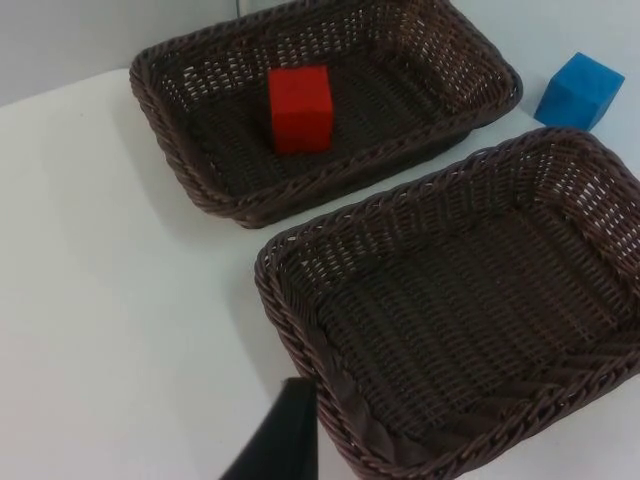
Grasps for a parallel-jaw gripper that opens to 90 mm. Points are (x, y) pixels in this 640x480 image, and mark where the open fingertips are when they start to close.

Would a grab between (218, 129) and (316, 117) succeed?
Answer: No

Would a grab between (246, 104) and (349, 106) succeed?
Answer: Yes

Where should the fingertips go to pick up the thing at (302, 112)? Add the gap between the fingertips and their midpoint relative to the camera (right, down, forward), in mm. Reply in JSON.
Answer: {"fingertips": [[257, 119], [340, 112]], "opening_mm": 71, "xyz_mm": [-22, -116, 526]}

